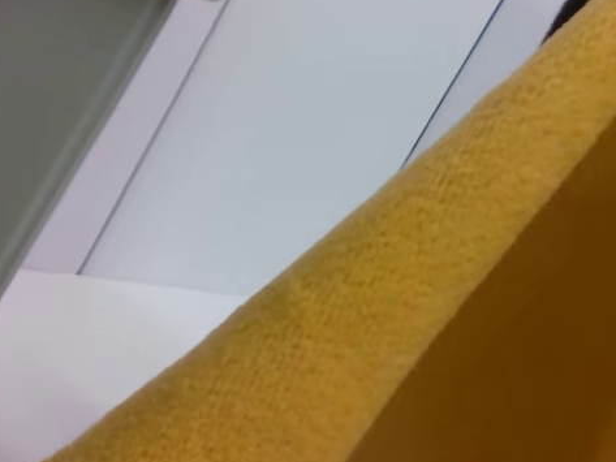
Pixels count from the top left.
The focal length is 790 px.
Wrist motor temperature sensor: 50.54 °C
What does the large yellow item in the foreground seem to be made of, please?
It seems to be made of a soft, fuzzy woven cloth.
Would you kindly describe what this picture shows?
The picture shows a tilted close-up of fuzzy yellow fabric in front of pale, smooth panels, with a grey area at the upper left.
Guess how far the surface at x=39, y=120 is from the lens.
0.161 m
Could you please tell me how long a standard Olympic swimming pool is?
50 metres.
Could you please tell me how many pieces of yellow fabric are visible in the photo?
Just one.
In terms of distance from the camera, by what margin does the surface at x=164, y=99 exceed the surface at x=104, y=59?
0.398 m
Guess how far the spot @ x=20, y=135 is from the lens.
0.159 m
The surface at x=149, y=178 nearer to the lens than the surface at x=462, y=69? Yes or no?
Yes
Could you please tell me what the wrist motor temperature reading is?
The wrist motor temperature reading is 50.54 °C.
